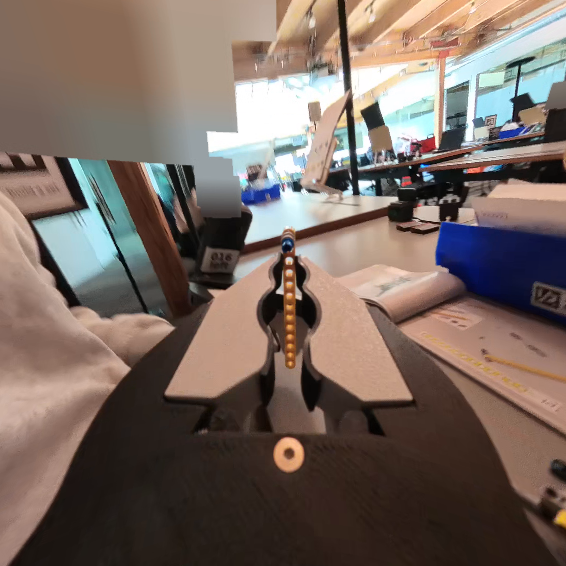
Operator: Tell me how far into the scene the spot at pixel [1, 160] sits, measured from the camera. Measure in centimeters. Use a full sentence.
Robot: The estimated depth of the spot at pixel [1, 160] from the camera is 47.1 cm.
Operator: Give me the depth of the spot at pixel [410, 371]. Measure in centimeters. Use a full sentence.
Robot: The estimated depth of the spot at pixel [410, 371] from the camera is 7.0 cm.
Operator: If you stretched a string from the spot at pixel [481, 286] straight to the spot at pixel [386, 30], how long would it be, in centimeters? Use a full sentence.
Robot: The 3D distance between the spot at pixel [481, 286] and the spot at pixel [386, 30] comes to 677.7 cm.
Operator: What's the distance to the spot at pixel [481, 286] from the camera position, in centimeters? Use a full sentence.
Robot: In camera coordinates, the spot at pixel [481, 286] has a depth of 34.3 cm.
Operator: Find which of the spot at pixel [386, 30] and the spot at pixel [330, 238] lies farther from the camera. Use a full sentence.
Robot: Given the spot at pixel [386, 30] and the spot at pixel [330, 238], the farther one from the lens is the spot at pixel [386, 30].
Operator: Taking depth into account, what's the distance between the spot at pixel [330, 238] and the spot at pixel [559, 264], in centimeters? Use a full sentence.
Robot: The 3D distance between the spot at pixel [330, 238] and the spot at pixel [559, 264] comes to 55.7 cm.
